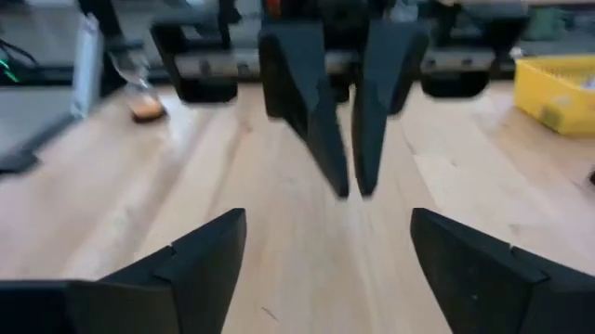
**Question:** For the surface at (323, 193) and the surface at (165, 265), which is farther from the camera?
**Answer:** The surface at (323, 193)

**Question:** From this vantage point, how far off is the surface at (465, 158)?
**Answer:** 315 millimeters

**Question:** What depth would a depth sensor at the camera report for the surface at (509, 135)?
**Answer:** 349 millimeters

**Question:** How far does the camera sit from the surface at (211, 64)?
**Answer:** 160 millimeters

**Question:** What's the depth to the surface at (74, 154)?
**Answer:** 347 millimeters

